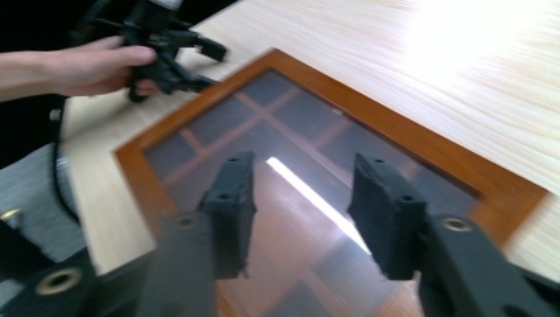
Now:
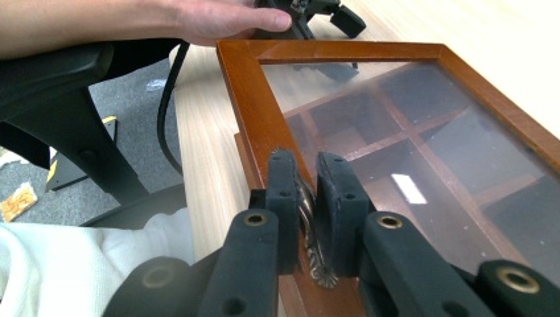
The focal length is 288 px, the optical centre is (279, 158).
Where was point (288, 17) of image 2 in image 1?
[151, 51]
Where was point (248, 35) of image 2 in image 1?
[124, 77]
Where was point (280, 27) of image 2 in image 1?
[146, 60]
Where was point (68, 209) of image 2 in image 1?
out of view
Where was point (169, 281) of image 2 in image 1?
on the gripper
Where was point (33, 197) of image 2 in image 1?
out of view
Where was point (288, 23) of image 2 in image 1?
[153, 55]
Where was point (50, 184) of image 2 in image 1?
out of view
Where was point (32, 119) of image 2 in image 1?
out of view
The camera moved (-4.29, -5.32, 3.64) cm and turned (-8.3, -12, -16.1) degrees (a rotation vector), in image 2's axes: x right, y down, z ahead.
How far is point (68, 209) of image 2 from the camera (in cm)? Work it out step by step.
Match in image 1: out of view, so can't triangulate
Depth by eye ~ 118.8 cm
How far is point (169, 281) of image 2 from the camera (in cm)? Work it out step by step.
Match in image 1: it moves with the camera, so can't triangulate
Depth by eye ~ 5.5 cm
